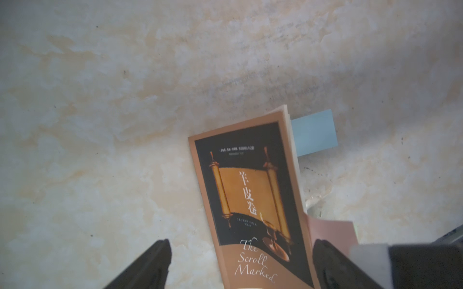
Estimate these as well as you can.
The book is to the right of the end effector, true?
Answer:
yes
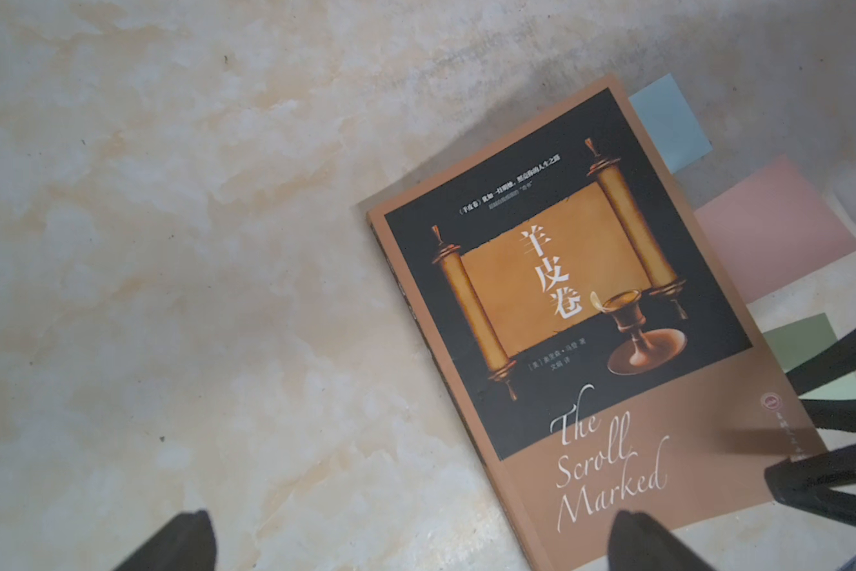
The book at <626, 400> is to the right of the end effector, true?
Answer:
yes
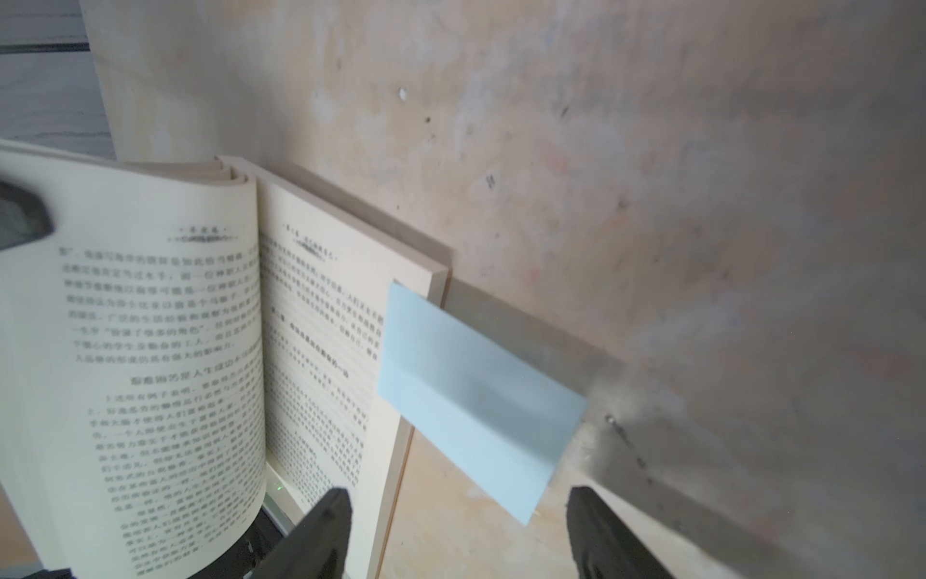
The page at <133, 406> is to the right of the end effector, true?
Answer:
no
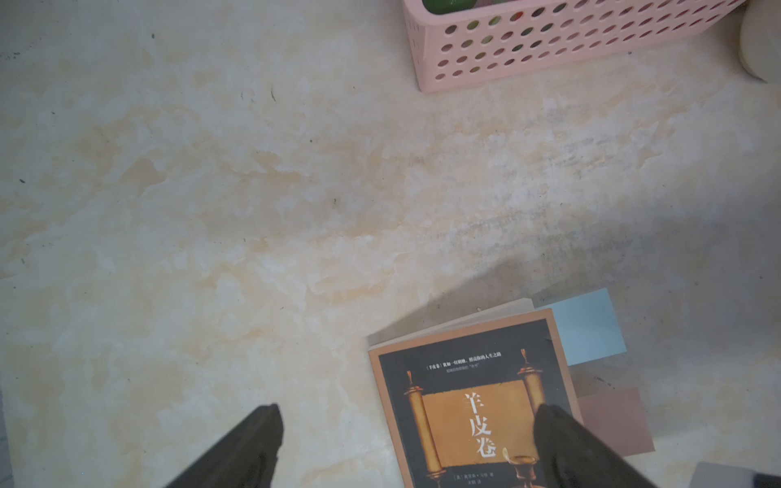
The pale blue-green sticky note is to the right of the end effector, true?
Answer:
yes
